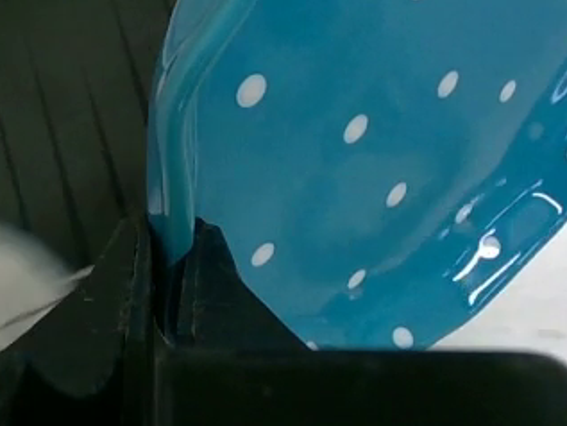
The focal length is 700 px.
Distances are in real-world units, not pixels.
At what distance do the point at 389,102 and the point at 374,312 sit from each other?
7.6 centimetres

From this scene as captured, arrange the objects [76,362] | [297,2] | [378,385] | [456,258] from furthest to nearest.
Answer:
[456,258] > [297,2] > [76,362] > [378,385]

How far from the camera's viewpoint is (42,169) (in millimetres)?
433

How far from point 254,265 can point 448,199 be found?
0.08 meters

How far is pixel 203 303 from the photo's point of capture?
0.319ft

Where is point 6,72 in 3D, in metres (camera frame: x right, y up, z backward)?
(-0.178, 0.090, -0.430)

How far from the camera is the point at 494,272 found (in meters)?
0.23

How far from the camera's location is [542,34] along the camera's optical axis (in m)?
0.20

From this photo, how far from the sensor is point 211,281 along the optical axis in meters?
0.11

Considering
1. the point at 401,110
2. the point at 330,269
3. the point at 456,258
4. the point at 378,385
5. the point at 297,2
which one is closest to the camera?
the point at 378,385

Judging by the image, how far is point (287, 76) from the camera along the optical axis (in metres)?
0.14

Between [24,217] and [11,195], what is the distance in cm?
1.6

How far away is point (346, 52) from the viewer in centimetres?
14.6

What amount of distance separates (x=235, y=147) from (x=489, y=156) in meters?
0.11

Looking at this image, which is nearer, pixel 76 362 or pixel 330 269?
pixel 76 362

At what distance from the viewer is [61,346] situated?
0.08m

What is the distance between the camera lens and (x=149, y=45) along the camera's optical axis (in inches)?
16.51

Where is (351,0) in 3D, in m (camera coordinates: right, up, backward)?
(0.013, 0.042, -0.139)

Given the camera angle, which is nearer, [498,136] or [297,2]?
[297,2]

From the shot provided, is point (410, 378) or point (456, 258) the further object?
point (456, 258)

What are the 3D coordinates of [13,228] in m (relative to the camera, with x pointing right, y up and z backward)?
(-0.172, -0.010, -0.433)

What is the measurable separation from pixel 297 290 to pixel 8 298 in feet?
0.82

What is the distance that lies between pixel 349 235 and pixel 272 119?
63mm
